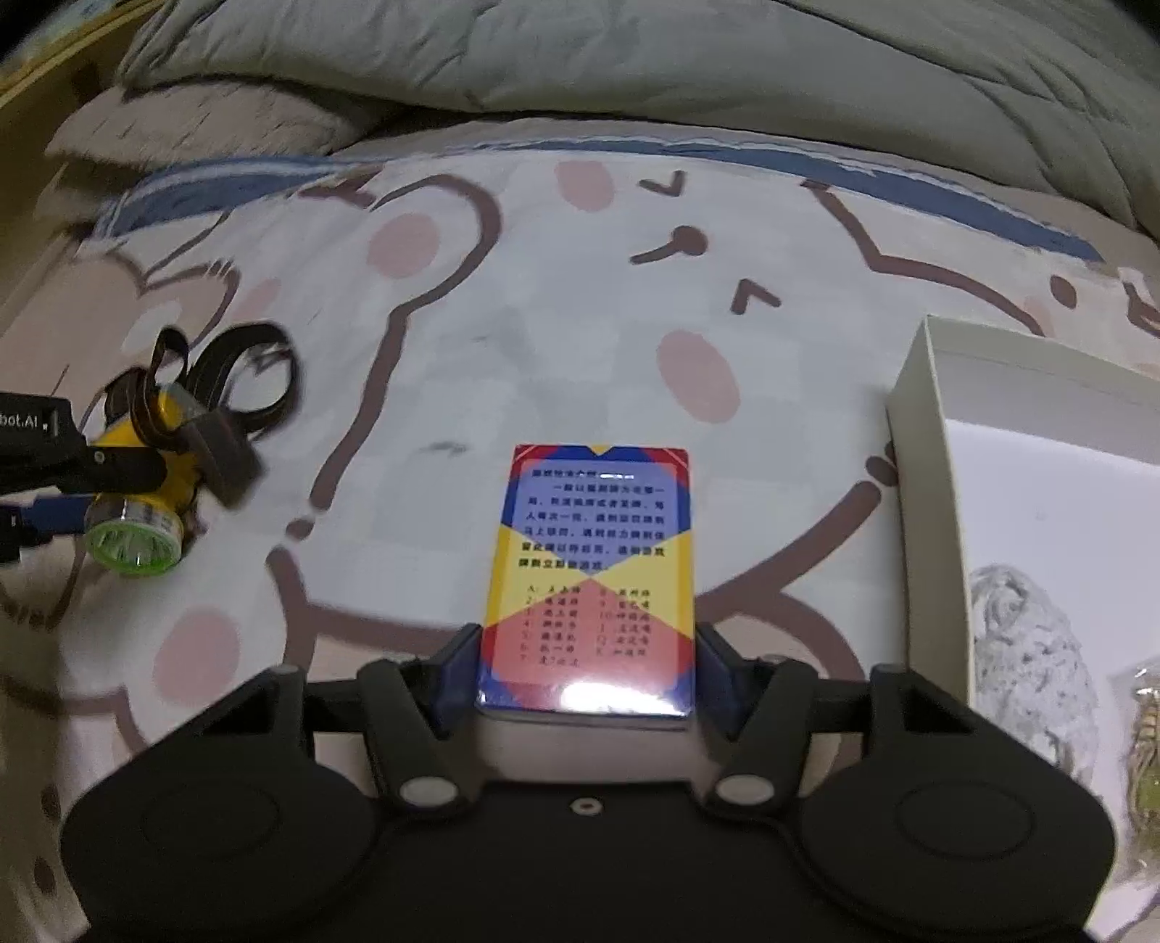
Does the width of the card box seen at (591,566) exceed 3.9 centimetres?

yes

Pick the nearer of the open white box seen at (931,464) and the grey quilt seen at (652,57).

open white box

